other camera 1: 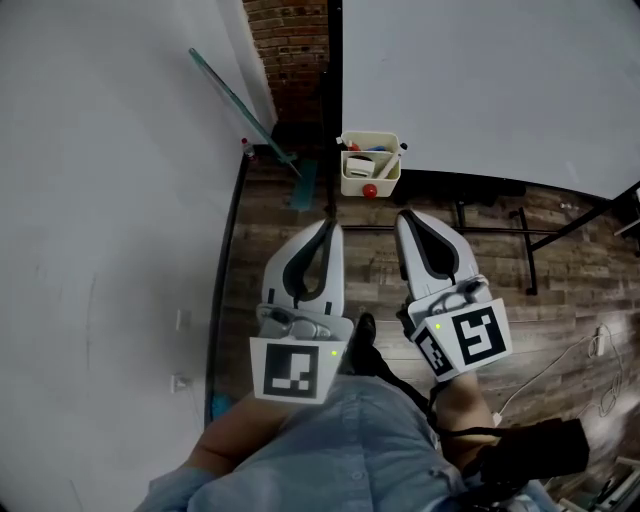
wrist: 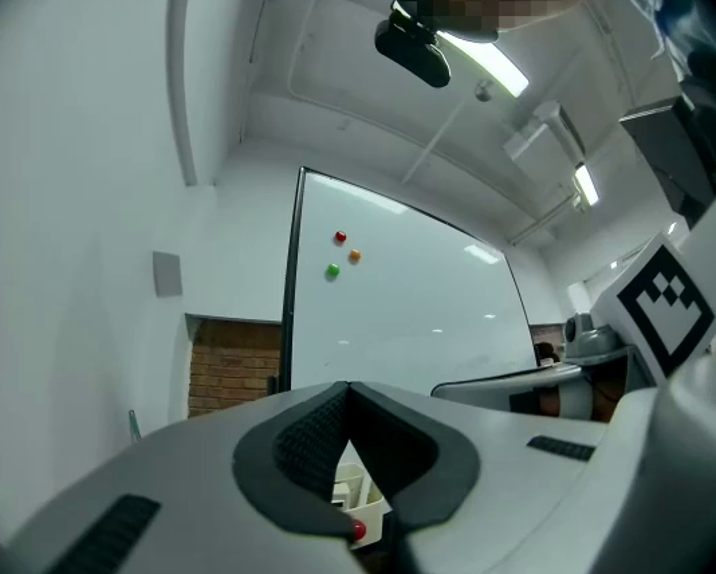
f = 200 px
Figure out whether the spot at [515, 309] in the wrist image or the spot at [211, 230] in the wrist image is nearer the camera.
the spot at [515, 309] in the wrist image

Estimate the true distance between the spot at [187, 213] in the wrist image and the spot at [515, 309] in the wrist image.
1739 mm

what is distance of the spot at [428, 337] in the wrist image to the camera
500 mm

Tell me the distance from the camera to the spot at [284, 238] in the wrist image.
1224 mm

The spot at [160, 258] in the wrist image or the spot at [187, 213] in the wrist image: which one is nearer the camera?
the spot at [160, 258] in the wrist image

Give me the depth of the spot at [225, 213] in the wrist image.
1099 mm

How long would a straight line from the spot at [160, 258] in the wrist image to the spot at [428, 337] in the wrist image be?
1128 mm

